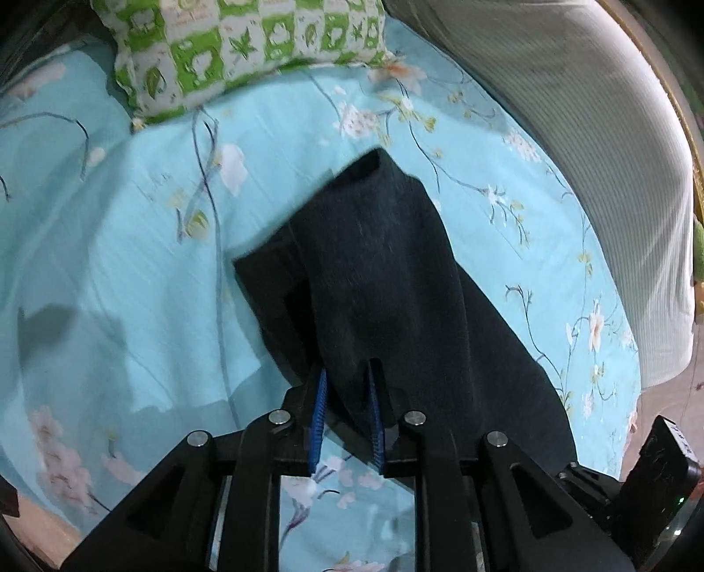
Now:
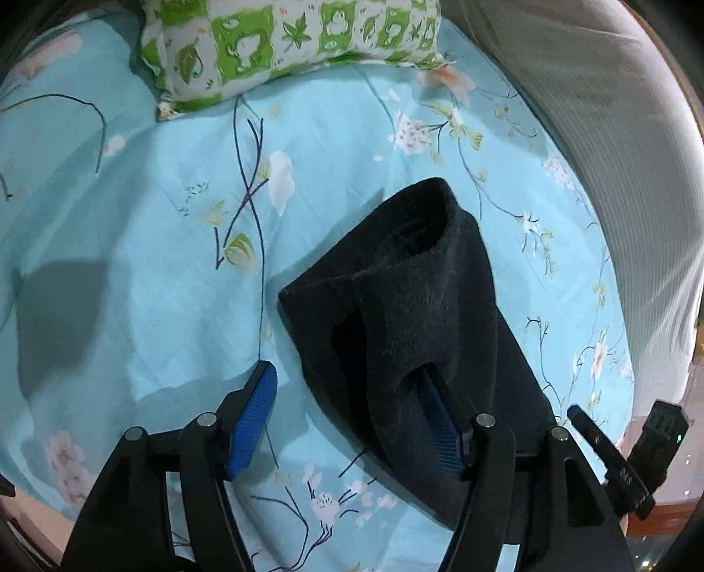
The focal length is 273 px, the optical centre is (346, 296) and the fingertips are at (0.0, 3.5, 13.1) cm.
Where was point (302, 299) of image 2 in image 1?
[254, 264]
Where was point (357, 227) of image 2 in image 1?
[307, 203]
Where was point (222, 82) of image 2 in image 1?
[183, 95]
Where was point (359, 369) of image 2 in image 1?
[311, 324]
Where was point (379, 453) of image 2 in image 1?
[349, 421]
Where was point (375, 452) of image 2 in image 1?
[347, 422]
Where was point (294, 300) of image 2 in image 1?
[246, 264]
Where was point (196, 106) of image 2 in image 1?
[163, 119]
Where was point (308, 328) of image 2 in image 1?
[262, 291]
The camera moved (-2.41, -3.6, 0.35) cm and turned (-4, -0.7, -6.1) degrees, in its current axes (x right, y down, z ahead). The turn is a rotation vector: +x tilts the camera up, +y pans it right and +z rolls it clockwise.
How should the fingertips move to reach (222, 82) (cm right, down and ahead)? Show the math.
Same point in image 1: (183, 95)
Lens distortion: too large to triangulate
Estimated depth ≈ 11.6 cm
Right of the camera ≈ -7.6 cm
Down from the camera ≈ -13.2 cm
Offset = (right, down, depth) − fingertips = (-7.6, -13.2, 11.6) − (0.0, 3.5, 13.1) = (-7.6, -16.7, -1.5) cm
Would closing now pinch that exact spot? no
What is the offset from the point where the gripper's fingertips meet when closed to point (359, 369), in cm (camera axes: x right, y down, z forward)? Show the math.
Same point in image 1: (311, 324)
Lens distortion: small
Corrected for the turn = (311, 324) rotated by (4, 0.7, 6.1) degrees = (313, 301)
Shift in y = 301 − 369 = -68 px
Pixels from centre = 301 − 296 = 5 px
Depth = (focal length × move down − pixels from centre × move ahead) ÷ shift = (273 × (-3.6) − 5 × 0.35) ÷ (-68) = (-982.8 − 1.75) ÷ (-68) = -984.55 ÷ (-68) = 14.5 cm
Right of the camera = (x − centre x) × depth ÷ focal length = (359 − 346) × 14.5 ÷ 273 = 0.7 cm
Down from the camera = (y − centre y) × depth ÷ focal length = (369 − 296) × 14.5 ÷ 273 = 3.9 cm
Offset = (right, down, depth) − fingertips = (0.7, 3.9, 14.5) − (0.0, 3.5, 13.1) = (0.7, 0.4, 1.4) cm
Would closing now pinch that exact spot? maybe
